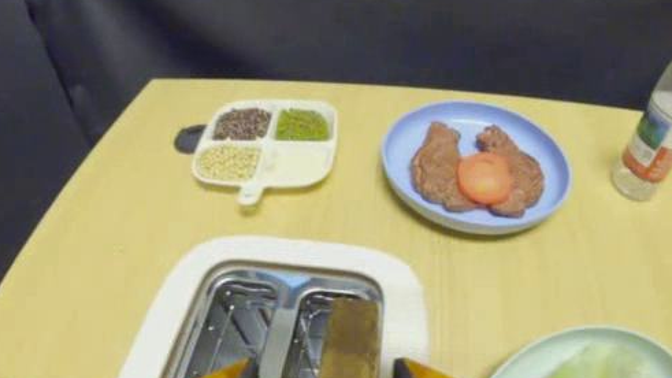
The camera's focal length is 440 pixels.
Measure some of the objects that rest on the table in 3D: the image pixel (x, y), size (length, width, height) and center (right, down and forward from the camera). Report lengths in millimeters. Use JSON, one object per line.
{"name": "white divided dish", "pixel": [279, 163], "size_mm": [141, 125, 17], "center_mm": [-74, -28, 463]}

